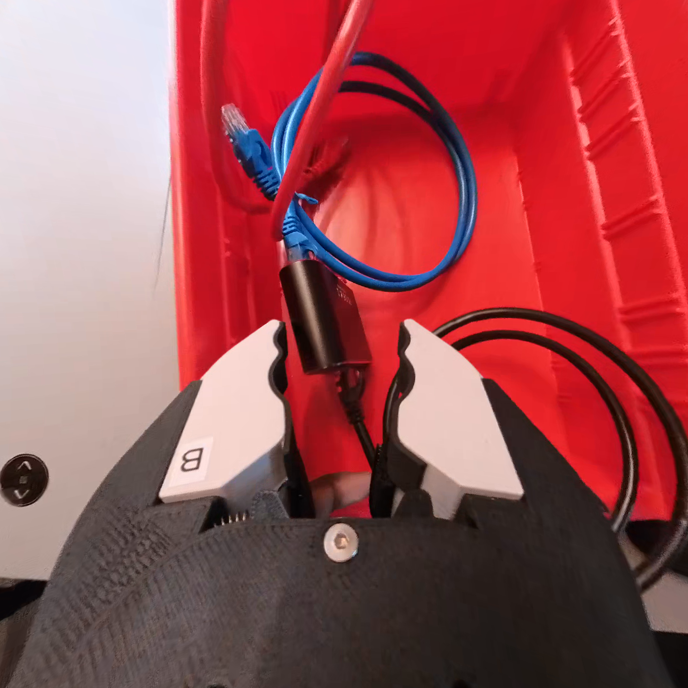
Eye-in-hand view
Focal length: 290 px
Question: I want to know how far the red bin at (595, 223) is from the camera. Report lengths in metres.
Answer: 0.158 m

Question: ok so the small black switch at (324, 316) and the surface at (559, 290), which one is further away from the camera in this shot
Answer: The surface at (559, 290)

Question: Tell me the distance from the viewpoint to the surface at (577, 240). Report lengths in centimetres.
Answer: 17.1 cm

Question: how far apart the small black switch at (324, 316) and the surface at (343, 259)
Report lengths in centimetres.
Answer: 5.0 cm

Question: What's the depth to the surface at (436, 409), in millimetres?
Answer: 80 mm

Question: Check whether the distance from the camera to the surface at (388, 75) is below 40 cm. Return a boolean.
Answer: True

